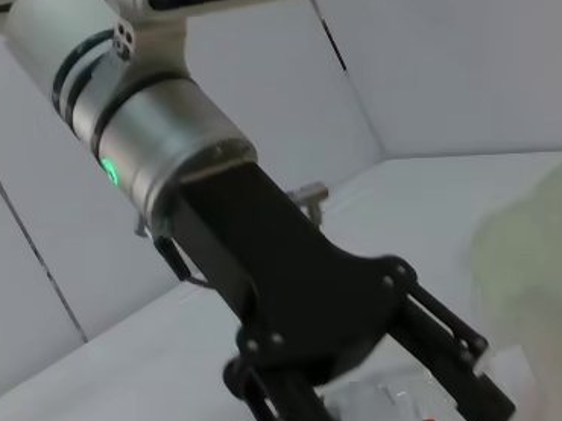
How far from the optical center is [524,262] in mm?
563

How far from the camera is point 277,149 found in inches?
40.77

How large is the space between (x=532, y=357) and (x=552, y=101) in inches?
13.88

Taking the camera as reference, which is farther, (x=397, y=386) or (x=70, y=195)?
(x=70, y=195)

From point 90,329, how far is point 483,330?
50.5 centimetres

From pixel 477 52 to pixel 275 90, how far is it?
259mm

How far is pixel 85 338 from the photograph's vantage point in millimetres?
958

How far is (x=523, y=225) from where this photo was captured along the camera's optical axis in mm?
578

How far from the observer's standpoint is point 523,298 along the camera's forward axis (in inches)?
21.75

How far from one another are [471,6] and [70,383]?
497mm

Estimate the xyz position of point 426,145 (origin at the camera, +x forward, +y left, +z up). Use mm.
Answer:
(1005, -159, 72)

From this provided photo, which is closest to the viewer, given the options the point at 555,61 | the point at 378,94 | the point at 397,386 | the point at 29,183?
the point at 397,386

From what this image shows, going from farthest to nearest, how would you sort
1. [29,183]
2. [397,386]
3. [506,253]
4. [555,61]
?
[29,183] > [555,61] > [506,253] > [397,386]

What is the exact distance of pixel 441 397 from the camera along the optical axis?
1.437 feet

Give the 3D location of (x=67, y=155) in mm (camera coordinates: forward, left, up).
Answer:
(938, 217, 56)

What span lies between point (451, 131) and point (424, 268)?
0.909 ft

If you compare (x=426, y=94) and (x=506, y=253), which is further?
(x=426, y=94)

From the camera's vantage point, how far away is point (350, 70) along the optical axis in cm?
105.6

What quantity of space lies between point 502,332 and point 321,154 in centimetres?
52.5

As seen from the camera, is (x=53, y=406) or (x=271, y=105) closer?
(x=53, y=406)

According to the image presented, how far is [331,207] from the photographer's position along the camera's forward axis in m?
1.00

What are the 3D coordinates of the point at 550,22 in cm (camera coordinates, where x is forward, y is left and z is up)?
(75.7, -22.3, 15.6)

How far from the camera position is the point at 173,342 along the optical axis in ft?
2.69
